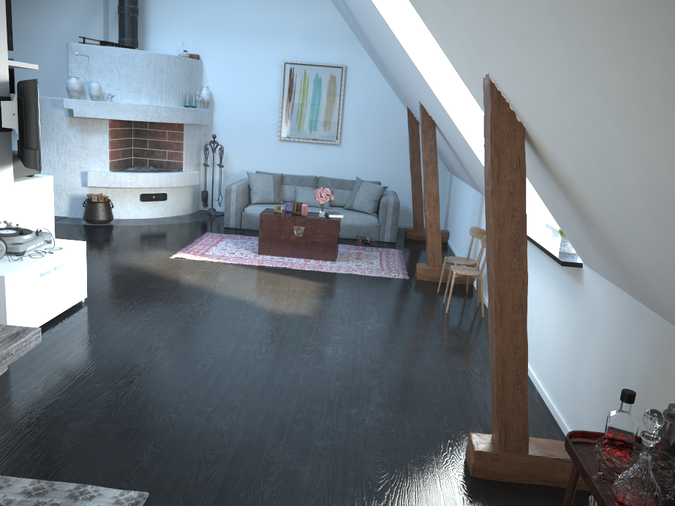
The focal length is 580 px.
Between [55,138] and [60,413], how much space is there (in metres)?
5.92

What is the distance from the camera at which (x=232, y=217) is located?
815 cm

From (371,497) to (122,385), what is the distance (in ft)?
5.49

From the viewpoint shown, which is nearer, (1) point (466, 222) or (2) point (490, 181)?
(2) point (490, 181)

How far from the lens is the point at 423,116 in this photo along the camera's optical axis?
5931 mm

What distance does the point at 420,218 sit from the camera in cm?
839

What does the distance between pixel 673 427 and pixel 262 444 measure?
191 centimetres

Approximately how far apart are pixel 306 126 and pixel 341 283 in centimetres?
390

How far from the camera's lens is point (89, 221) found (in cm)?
773

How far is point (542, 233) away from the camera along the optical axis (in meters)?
4.13

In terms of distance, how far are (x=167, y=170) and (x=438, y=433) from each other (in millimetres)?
6736

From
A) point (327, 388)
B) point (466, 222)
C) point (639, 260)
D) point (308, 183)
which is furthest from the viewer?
point (308, 183)

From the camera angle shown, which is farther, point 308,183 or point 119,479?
point 308,183

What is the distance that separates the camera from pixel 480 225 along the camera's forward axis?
6223 mm

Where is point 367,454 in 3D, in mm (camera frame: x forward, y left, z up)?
(2939, -151, -1016)

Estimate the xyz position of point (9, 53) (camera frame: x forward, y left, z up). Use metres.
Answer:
(8.93, 5.01, 3.05)

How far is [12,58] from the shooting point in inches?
356

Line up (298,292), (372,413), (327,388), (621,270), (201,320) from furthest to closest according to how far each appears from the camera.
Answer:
(298,292) > (201,320) > (327,388) > (372,413) > (621,270)

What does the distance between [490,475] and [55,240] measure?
12.1 ft

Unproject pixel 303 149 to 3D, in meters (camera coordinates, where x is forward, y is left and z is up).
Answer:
(9.17, 0.53, 1.62)

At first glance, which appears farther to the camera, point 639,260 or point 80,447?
point 80,447

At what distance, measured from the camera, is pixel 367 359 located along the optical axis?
4111 millimetres

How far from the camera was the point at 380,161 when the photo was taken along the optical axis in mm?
9146
